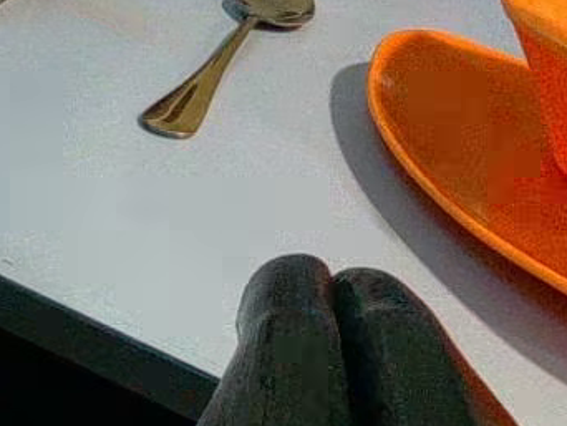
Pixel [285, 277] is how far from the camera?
Around 8.4 cm
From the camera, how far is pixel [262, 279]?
Around 8.7 cm
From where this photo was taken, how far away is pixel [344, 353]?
Around 7.4 cm
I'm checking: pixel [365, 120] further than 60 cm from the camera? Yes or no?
No
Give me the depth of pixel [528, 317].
Around 19.2 cm
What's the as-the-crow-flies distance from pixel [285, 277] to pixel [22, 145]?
Around 14.0 cm
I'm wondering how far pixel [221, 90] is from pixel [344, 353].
Around 20.1 cm
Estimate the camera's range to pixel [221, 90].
Around 26.2 cm
